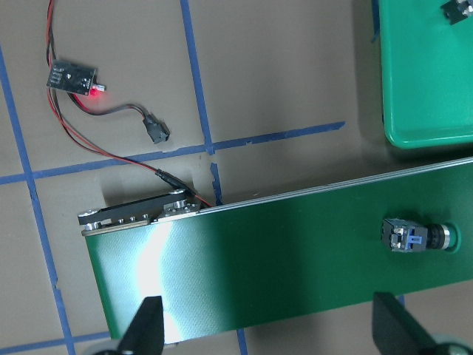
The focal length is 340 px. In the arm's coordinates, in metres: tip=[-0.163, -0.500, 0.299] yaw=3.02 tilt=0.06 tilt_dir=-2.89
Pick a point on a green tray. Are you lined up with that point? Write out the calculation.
Green tray: pixel (426, 52)
Spot straight below the gripper: (238, 210)
Offset right in the picture ≈ 0.259 m
Offset up in the picture ≈ 0.193 m
Picture right, in the arm's axes = (cos(yaw), sin(yaw)) = (cos(3.02), sin(3.02)) = (-0.993, 0.121)
Picture up, in the arm's axes = (-sin(yaw), cos(yaw)) = (-0.121, -0.993)
Move = offset right × picture right + offset up × picture up = 0.259 × (-0.993, 0.121) + 0.193 × (-0.121, -0.993) = (-0.281, -0.160) m
Target = tip + move = (-0.163, -0.500) + (-0.281, -0.160) = (-0.444, -0.660) m
Length of the move = √((-0.281)² + (-0.160)²) = 0.323 m
Lined up (within 0.02 m)? 0.323 ≥ 0.02, so no
